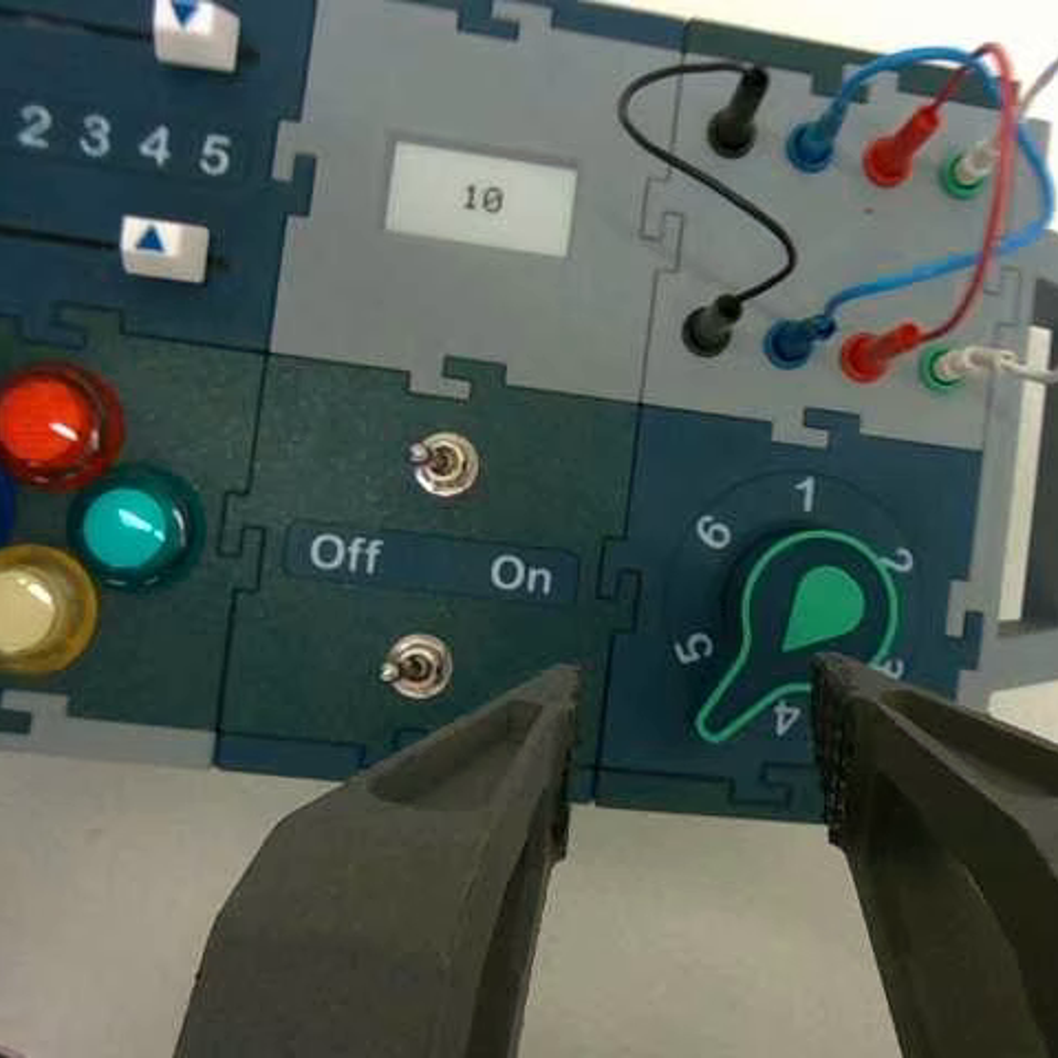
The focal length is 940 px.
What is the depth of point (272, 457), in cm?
24.2
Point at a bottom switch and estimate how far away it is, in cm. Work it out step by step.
Pixel: (417, 666)
Opposite edges: (382, 667), (452, 667)
Apparent span = 452 - 382 = 70 px
Real span: about 1.8 cm
Distance = focal length * real span / apparent span = 940 * 1.8 / 70 = 24.2 cm
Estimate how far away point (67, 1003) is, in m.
0.312
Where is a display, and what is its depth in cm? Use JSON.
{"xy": [481, 199], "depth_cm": 24.9}
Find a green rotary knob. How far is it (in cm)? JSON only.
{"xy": [805, 616], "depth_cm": 23.5}
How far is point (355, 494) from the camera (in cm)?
24.4
